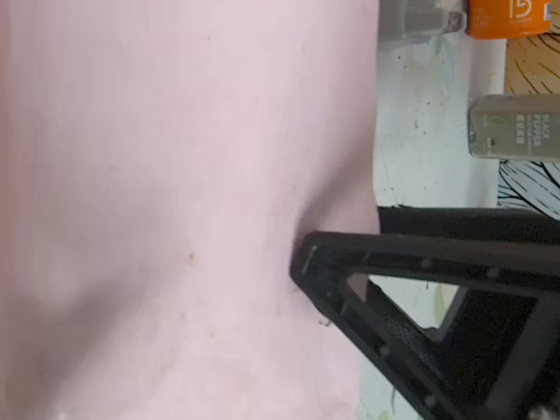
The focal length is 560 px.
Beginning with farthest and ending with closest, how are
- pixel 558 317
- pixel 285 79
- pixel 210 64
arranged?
pixel 558 317 > pixel 285 79 > pixel 210 64

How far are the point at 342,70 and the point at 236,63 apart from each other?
4.8 centimetres

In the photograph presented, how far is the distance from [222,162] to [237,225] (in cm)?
1.7

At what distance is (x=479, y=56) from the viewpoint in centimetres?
54.8

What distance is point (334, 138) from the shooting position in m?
0.17

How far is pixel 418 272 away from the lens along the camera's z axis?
16.4 cm

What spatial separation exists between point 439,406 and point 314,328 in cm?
3.6

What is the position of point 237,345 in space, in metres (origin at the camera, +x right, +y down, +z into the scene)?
(-0.012, 0.032, 0.151)

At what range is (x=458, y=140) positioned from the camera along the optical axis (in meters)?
0.53

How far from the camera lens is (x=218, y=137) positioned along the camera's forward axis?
12.8cm

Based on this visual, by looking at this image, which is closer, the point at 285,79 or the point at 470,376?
the point at 285,79

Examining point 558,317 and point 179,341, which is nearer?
point 179,341

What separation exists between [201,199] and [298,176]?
0.128 ft

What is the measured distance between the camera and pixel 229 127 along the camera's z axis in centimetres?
13.1

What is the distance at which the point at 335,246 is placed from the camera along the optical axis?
0.16 metres

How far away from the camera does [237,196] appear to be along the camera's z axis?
13.9cm

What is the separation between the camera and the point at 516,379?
6.67 inches

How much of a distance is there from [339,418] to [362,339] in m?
0.04

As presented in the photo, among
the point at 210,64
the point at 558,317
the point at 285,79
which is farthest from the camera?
the point at 558,317

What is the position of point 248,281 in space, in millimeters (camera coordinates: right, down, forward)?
(-9, 17, 151)

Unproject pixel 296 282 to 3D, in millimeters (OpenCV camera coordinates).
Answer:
(3, 19, 168)
